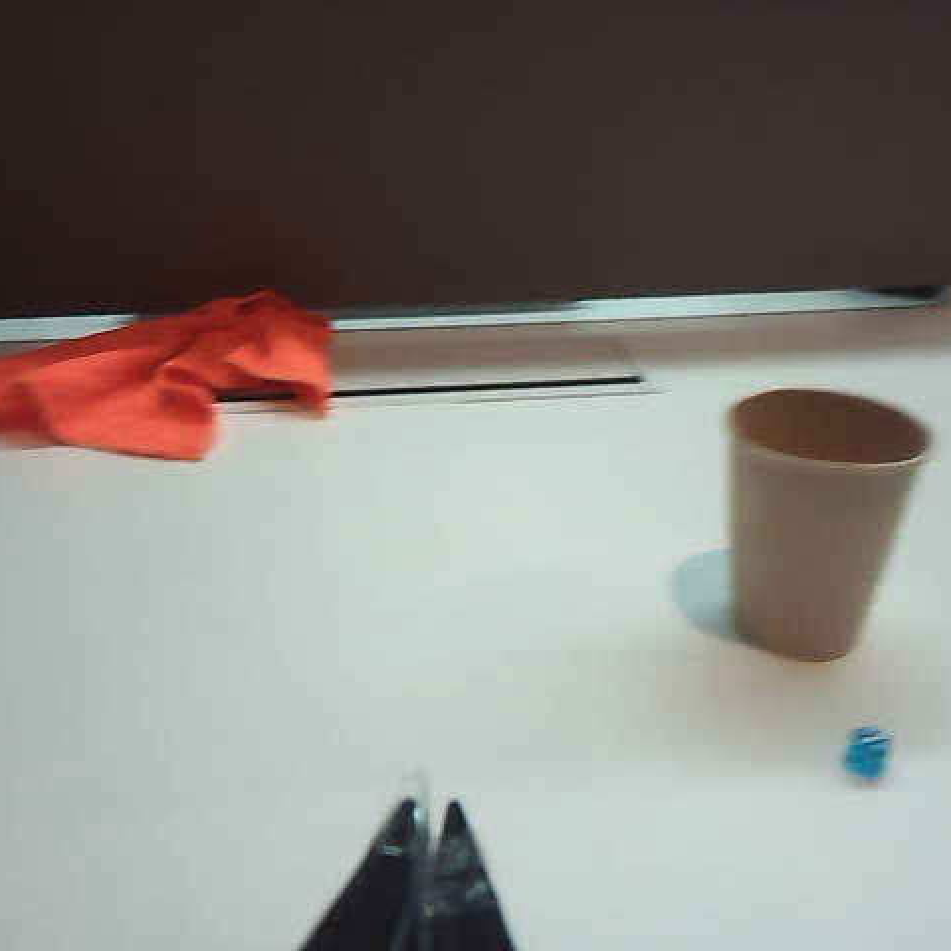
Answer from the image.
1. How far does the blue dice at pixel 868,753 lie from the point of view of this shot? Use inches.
Depth: 12.0 in.
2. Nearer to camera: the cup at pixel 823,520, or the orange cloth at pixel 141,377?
Going with the cup.
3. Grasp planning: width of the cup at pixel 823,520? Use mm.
63 mm
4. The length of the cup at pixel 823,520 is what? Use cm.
I'd say 10.9 cm.
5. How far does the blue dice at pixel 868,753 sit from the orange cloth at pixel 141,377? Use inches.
approx 18.8 in
